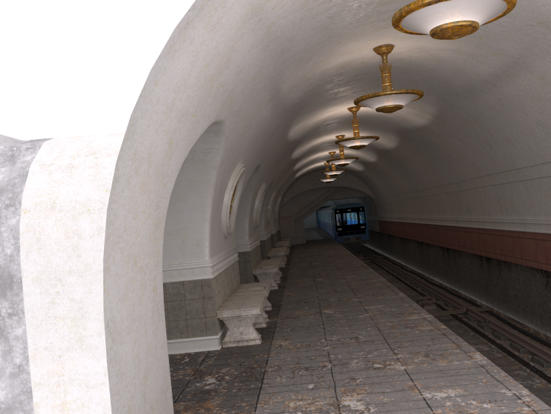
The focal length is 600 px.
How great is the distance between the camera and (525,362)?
968cm

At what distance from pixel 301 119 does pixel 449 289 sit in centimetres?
866

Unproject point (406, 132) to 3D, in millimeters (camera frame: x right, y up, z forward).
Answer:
(3432, 1962, 15496)

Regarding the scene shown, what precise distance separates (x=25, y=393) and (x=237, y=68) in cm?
361

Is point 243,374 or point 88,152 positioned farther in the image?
point 243,374

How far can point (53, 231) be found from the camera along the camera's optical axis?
556 cm

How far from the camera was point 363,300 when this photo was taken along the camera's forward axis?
1116 cm

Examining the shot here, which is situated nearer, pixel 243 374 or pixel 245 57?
pixel 245 57

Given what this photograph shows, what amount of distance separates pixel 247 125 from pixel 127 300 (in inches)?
177

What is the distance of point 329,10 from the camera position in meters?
6.27

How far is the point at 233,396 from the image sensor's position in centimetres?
589

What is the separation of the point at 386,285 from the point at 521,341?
3291 mm

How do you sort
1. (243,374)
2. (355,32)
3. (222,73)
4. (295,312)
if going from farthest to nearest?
(295,312), (355,32), (243,374), (222,73)

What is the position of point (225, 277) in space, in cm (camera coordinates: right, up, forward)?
(-79, -112, 945)

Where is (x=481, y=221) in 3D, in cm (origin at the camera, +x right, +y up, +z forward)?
(491, -34, 1400)

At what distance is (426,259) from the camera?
70.6 feet

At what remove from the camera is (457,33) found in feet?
15.8

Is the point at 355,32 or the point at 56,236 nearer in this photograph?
the point at 56,236

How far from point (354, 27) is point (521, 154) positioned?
15.7 ft

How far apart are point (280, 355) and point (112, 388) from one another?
149 inches

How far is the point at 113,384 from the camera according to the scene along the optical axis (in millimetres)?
3890

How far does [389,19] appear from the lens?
23.9 feet

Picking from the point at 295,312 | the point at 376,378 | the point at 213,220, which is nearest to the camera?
the point at 376,378
